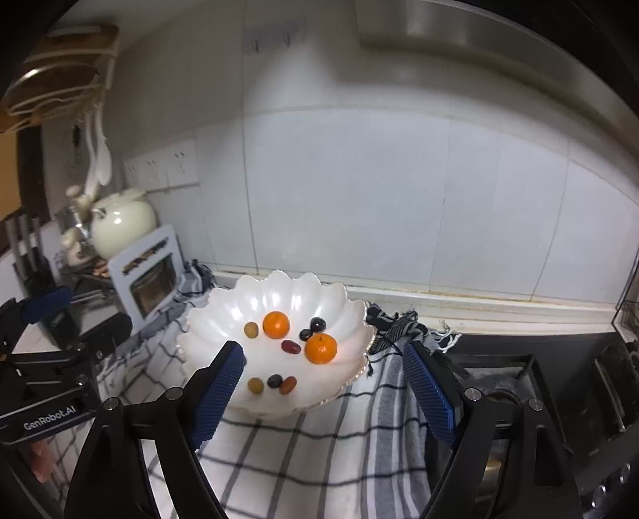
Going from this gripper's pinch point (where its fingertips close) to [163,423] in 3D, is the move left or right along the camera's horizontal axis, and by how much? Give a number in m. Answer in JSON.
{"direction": "left", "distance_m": 0.054}

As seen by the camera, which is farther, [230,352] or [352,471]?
[352,471]

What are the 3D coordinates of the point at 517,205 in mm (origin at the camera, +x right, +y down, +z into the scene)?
(334, -119, 312)

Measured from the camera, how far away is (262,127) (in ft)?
1.13

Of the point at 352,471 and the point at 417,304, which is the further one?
the point at 417,304

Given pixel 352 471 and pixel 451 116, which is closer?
pixel 352 471

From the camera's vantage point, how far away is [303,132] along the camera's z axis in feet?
1.11

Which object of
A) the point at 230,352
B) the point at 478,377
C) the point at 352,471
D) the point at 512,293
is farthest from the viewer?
the point at 512,293

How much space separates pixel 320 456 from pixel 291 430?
5.0cm

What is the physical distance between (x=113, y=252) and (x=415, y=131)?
573mm

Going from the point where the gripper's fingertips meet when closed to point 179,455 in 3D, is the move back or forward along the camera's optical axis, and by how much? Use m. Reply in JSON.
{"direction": "back", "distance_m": 0.083}

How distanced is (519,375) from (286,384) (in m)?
0.33

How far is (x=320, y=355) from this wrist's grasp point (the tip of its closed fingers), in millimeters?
221

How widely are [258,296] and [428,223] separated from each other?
1.055 feet

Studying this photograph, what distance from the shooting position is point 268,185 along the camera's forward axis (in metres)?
0.40

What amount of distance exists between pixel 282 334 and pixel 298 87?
1.302 ft

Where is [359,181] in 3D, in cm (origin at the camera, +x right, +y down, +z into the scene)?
(5.7, -14.6, 36.4)

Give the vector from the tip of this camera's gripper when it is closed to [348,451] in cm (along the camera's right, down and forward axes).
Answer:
(2.8, 17.2, 10.5)

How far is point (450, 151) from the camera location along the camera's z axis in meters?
0.30

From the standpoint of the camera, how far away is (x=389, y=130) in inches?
12.28

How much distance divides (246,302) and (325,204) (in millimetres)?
219

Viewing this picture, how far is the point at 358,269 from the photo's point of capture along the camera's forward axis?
0.45 metres

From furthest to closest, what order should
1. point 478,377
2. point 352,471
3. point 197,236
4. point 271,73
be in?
point 197,236, point 271,73, point 478,377, point 352,471

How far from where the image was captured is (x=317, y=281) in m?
0.44

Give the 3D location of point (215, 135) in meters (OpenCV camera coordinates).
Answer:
(-0.194, -0.251, 0.362)

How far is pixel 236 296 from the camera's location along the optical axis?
419 mm

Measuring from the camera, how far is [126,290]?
33.4cm
